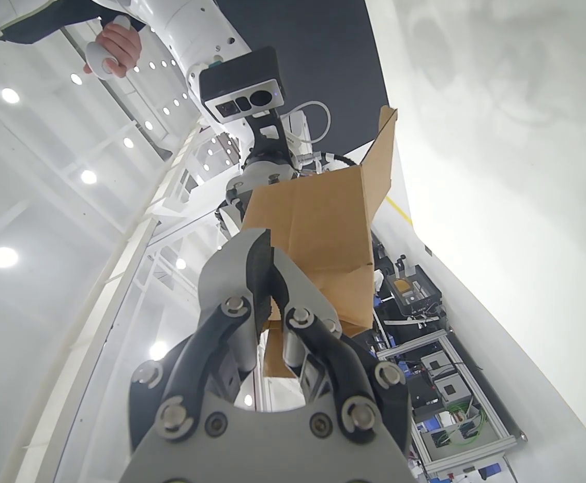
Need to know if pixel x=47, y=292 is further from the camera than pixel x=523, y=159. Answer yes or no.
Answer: Yes
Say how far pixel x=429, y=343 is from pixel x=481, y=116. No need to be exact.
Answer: roughly 329 centimeters
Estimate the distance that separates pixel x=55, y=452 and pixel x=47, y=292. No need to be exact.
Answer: Estimated: 375 centimeters.
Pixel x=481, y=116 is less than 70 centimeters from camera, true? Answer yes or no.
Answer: Yes
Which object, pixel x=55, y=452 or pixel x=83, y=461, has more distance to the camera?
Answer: Pixel x=83, y=461, by depth.
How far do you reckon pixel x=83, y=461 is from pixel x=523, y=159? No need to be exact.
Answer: My estimate is 872 centimeters.
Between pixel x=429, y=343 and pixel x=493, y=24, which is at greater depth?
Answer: Pixel x=429, y=343, it's more distant.
